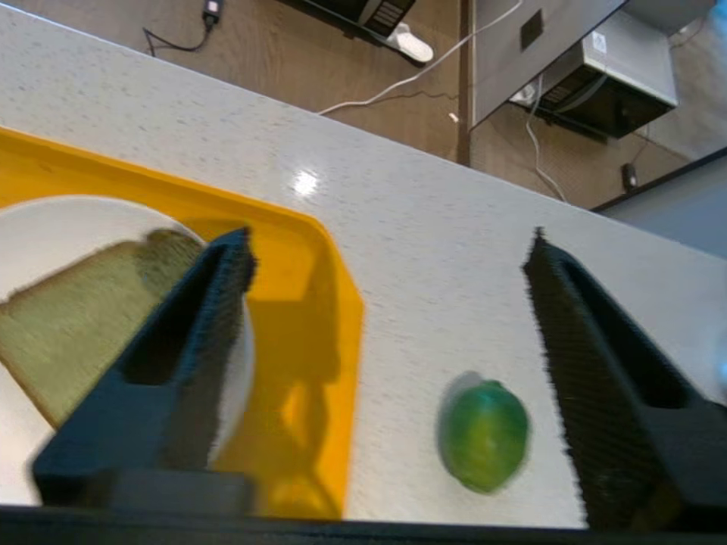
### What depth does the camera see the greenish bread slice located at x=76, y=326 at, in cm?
Roughly 28.1 centimeters.

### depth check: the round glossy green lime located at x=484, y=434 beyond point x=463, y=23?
no

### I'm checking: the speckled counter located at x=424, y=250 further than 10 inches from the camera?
yes

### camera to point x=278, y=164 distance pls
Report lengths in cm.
I'd say 40.6 centimeters.

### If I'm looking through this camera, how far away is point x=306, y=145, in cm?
42.5 centimeters or so.

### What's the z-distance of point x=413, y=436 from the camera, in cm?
Somewhere near 39.5 centimeters.

